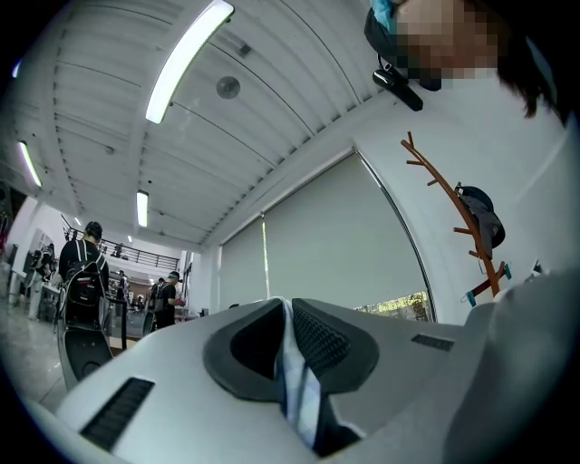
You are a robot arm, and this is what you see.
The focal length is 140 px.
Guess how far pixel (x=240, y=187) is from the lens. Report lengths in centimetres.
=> 224.6 centimetres.
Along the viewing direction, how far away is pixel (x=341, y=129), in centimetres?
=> 130.1 centimetres.
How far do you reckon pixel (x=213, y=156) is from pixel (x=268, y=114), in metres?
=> 0.930 metres.
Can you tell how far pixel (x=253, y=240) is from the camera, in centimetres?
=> 239.9 centimetres.
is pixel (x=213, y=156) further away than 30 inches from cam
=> Yes.
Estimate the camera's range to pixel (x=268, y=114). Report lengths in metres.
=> 1.282 metres.
